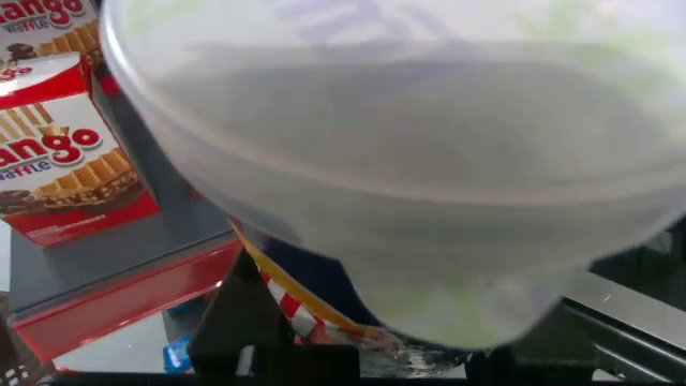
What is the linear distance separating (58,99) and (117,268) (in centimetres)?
13.6

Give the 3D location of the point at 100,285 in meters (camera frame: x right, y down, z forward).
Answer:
(-0.193, 0.070, 0.276)

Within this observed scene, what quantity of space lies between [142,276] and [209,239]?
5.9 cm

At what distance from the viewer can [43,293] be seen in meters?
0.266

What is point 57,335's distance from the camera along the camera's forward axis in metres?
0.270

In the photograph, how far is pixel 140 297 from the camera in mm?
290

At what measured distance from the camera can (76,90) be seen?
0.228m

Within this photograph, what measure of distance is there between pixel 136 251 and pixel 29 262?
80mm

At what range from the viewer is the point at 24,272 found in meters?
0.274

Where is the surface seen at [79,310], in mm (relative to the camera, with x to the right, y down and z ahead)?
(-205, 88, 270)

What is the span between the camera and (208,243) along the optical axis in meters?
0.308

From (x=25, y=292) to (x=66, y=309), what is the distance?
0.115 ft

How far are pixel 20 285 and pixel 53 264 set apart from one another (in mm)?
24

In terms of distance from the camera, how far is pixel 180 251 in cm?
30.1

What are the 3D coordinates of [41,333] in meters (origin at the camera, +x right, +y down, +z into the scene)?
(-0.229, 0.104, 0.264)

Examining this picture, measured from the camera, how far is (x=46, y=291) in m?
0.268

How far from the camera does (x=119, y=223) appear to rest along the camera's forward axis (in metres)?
0.306
